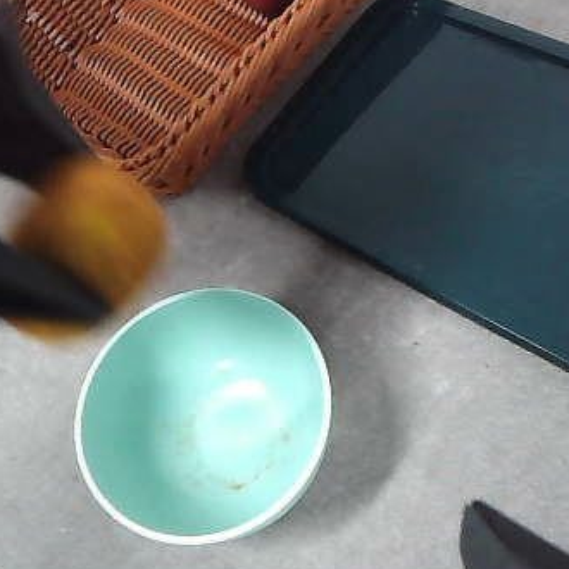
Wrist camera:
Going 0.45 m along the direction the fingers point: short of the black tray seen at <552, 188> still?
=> no
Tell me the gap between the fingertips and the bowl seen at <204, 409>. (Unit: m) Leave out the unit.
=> 0.283
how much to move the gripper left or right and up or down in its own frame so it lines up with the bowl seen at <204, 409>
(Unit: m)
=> left 0.011 and down 0.108
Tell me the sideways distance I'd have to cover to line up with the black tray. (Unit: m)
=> right 0.166
